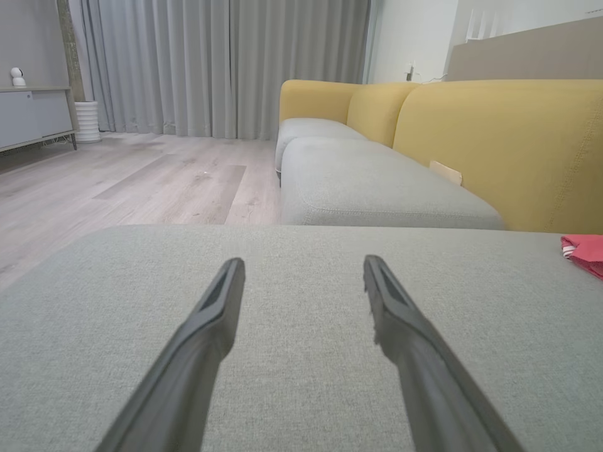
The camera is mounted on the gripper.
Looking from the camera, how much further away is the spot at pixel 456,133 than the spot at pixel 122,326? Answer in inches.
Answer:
32.8
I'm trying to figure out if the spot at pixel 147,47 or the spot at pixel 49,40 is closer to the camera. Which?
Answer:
spot at pixel 49,40
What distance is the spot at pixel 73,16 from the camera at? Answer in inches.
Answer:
121.1
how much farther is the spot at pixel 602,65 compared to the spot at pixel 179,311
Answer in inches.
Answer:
23.4
